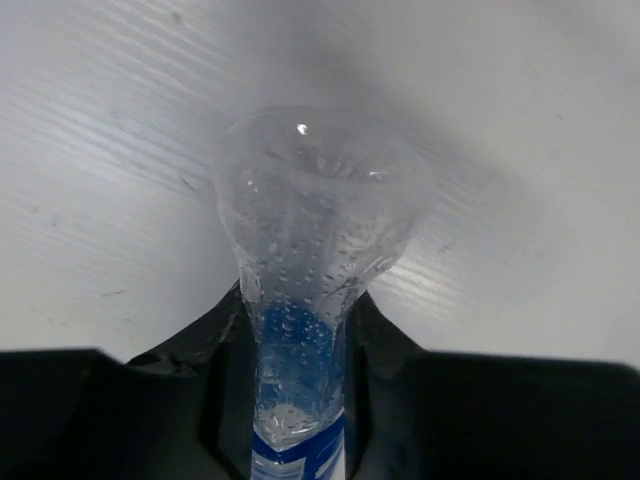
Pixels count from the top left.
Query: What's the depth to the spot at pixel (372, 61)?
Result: ~13.5 cm.
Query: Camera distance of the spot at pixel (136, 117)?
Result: ~13.6 cm.
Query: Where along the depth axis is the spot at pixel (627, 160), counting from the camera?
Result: ~16.7 cm.
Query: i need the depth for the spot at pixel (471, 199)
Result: ~16.9 cm.
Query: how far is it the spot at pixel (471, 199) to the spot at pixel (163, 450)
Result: ~15.3 cm.
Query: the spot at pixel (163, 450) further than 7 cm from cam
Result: No.
